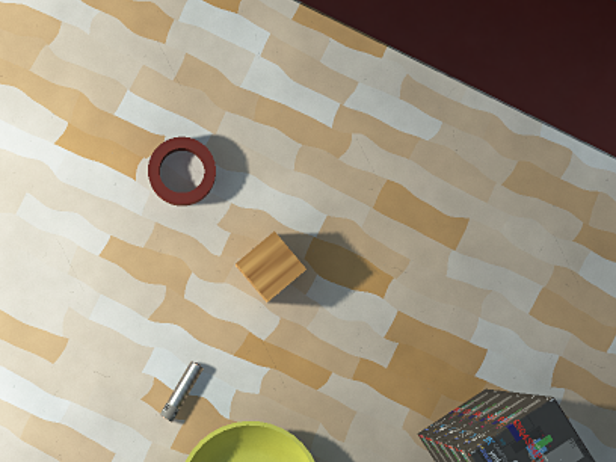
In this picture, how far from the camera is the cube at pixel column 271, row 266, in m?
Somewhere near 1.38 m.
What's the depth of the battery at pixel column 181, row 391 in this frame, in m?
Roughly 1.40 m.
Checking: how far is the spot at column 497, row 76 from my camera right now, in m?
2.28 m from the camera.
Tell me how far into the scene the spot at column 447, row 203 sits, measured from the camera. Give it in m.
The camera is 1.42 m from the spot at column 447, row 203.
